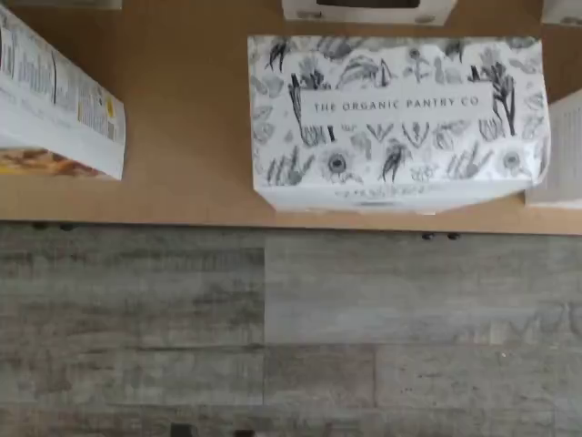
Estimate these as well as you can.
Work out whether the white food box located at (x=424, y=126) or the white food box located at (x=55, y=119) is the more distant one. white food box located at (x=55, y=119)
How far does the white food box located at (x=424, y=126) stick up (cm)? 19.2
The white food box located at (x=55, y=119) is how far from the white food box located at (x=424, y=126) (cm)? 19.5
